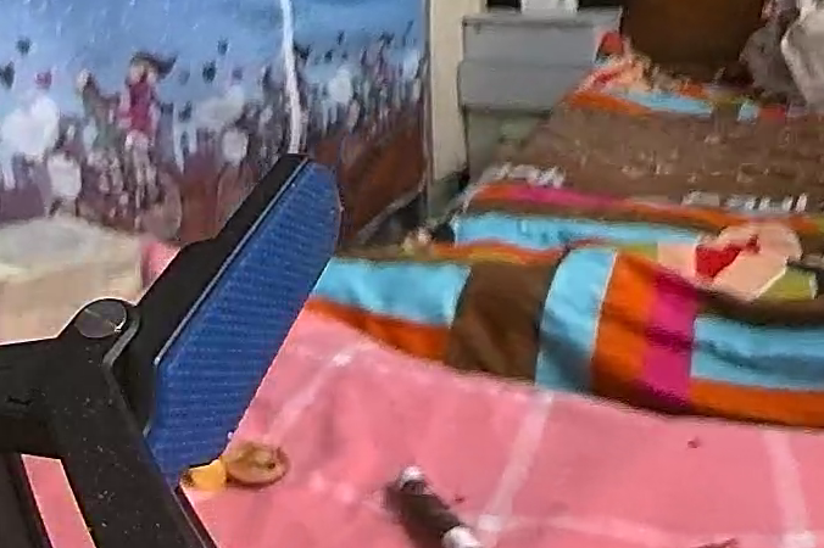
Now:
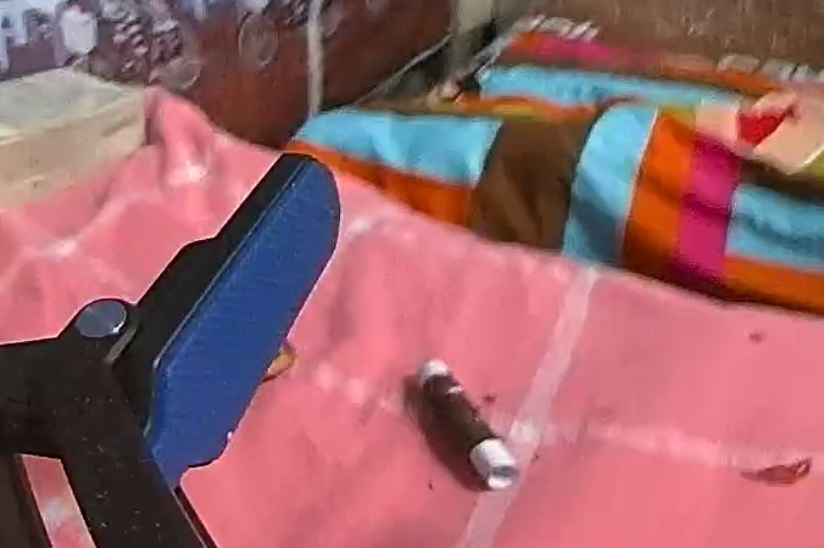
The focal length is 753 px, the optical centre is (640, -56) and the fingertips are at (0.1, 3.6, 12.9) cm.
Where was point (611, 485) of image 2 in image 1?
out of view
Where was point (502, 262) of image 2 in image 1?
[469, 388]
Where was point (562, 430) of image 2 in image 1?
[522, 521]
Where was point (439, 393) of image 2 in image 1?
[415, 493]
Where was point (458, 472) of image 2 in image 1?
out of view
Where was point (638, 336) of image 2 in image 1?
[589, 445]
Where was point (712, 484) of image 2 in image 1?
out of view
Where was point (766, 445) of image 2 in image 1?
[699, 528]
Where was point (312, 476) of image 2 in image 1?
out of view
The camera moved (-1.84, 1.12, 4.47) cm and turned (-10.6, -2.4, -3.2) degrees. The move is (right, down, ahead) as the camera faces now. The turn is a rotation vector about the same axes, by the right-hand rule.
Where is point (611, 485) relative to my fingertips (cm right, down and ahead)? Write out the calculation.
Same point in image 1: out of view, so can't triangulate
Estimated depth ≈ 16.5 cm
Right of the camera ≈ -0.8 cm
Down from the camera ≈ 14.7 cm
Offset = (right, down, depth) - fingertips = (-0.8, 14.7, 16.5) - (0.1, 3.6, 12.9) = (-0.9, 11.1, 3.6) cm
Is that point where the fingertips would close? no
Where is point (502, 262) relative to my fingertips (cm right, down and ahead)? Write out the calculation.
Same point in image 1: (469, 388)
Lens distortion: too large to triangulate
Estimated depth ≈ 29.2 cm
Right of the camera ≈ -5.8 cm
Down from the camera ≈ 13.4 cm
Offset = (right, down, depth) - fingertips = (-5.8, 13.4, 29.2) - (0.1, 3.6, 12.9) = (-5.9, 9.8, 16.3) cm
Is that point where the fingertips would close? no
